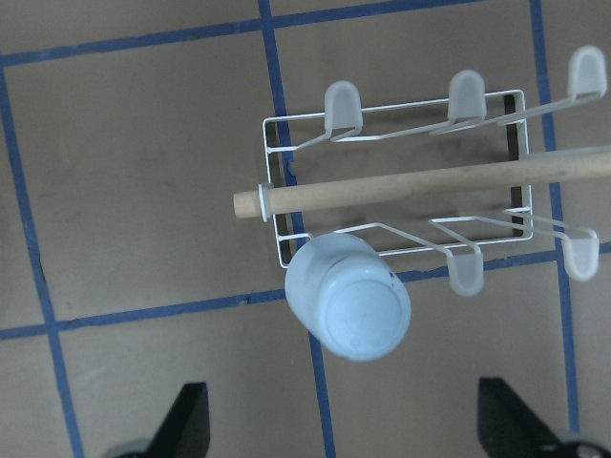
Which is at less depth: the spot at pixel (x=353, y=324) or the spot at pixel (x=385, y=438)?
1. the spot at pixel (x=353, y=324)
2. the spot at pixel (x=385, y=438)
1.
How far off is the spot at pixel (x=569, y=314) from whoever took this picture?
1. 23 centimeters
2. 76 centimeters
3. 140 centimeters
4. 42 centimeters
4.
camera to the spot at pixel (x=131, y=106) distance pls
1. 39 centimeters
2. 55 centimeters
1.
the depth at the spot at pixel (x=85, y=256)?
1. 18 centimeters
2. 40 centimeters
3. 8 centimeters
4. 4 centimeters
2.
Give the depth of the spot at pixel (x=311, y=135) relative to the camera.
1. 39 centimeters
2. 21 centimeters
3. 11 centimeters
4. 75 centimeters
1.
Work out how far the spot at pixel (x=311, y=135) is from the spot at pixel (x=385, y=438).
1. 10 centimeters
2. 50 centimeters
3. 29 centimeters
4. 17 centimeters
3.
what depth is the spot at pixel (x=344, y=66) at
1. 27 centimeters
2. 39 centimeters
2.
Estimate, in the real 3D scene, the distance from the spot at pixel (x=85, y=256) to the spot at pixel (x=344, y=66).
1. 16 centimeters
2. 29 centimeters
2.
